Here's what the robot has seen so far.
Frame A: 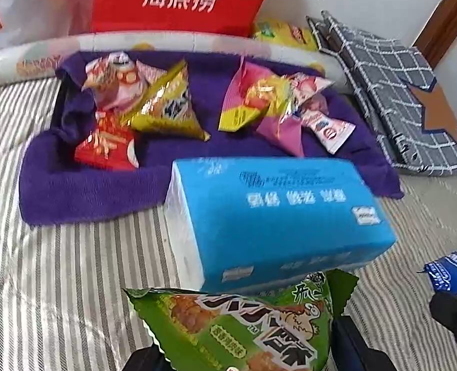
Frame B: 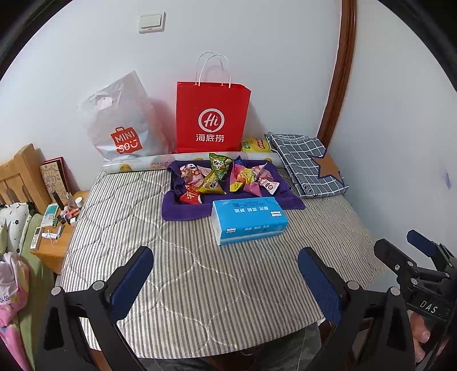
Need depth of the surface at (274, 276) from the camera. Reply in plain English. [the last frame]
Measured from the camera, the surface at (274, 276) is 32.2 cm away.
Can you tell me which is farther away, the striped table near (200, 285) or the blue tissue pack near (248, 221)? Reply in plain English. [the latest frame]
Comparing how far the striped table near (200, 285) and the blue tissue pack near (248, 221) are from the camera, the farther is the blue tissue pack.
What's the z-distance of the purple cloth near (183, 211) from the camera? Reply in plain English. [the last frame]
The purple cloth near (183, 211) is at a depth of 39.5 cm.
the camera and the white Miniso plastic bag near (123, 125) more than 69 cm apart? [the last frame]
No
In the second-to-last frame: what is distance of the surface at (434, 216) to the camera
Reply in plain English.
The surface at (434, 216) has a depth from the camera of 33.9 cm.
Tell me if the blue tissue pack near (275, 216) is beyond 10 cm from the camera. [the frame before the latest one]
Yes
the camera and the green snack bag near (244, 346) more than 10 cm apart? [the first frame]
No
